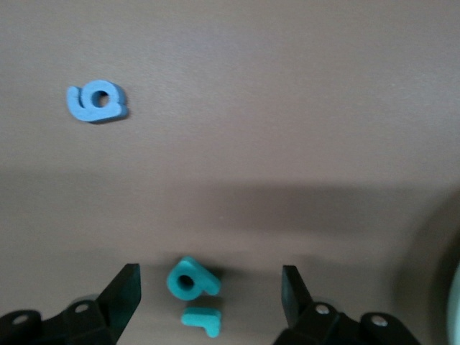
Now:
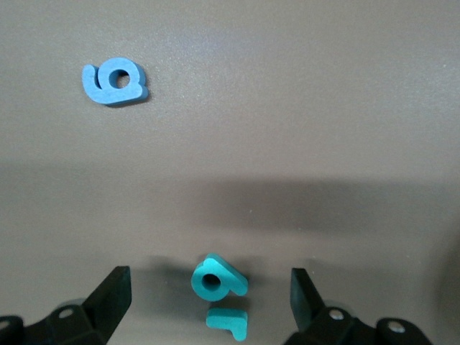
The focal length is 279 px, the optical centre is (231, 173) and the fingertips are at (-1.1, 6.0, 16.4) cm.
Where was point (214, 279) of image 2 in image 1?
[188, 280]
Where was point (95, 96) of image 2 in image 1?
[78, 114]
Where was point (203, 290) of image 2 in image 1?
[178, 290]
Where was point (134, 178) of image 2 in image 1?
[116, 188]
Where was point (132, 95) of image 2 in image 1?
[112, 114]
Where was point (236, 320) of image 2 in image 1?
[209, 318]
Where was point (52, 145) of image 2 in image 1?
[40, 158]
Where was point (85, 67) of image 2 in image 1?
[70, 89]
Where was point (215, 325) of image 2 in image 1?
[190, 322]
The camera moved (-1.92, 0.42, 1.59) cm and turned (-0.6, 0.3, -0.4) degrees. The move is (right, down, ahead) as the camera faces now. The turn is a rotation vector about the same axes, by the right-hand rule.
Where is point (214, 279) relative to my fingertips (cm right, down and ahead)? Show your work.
Same point in image 1: (188, 280)
Lens distortion: small
Without the rotation = (188, 280) rotated by (0.6, -0.3, 0.4) degrees = (186, 276)
Shift in x = 186 - 214 = -28 px
Pixels from centre = 186 - 231 = -45 px
Depth = (focal length * move right - pixels from centre * move ahead) / shift = (279 * (-1.92) - (-45) * 1.59) / (-28) = (-535.68 - (-71.55)) / (-28) = -464.13 / (-28) = 16.6 cm
Right of the camera = (x - centre x) * depth / focal length = (214 - 231) * 16.6 / 279 = -1.0 cm
Down from the camera = (y - centre y) * depth / focal length = (279 - 173) * 16.6 / 279 = 6.3 cm
Offset = (right, down, depth) - fingertips = (-1.0, 6.3, 16.6) - (-1.1, 6.0, 16.4) = (0.1, 0.3, 0.2) cm
If I closed now, would that point be between the fingertips? yes
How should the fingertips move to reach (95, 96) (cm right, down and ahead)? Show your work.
Same point in image 1: (78, 114)
Lens distortion: small
Without the rotation = (78, 114) rotated by (0.6, -0.3, 0.4) degrees = (76, 110)
Shift in x = 76 - 95 = -19 px
Pixels from centre = 76 - 231 = -155 px
Depth = (focal length * move right - pixels from centre * move ahead) / shift = (279 * (-1.92) - (-155) * 1.59) / (-19) = (-535.68 - (-246.45)) / (-19) = -289.23 / (-19) = 15.2 cm
Right of the camera ≈ -7.6 cm
Down from the camera ≈ -4.3 cm
Offset = (right, down, depth) - fingertips = (-7.6, -4.3, 15.2) - (-1.1, 6.0, 16.4) = (-6.5, -10.3, -1.2) cm
If I closed now, would that point be between the fingertips? no
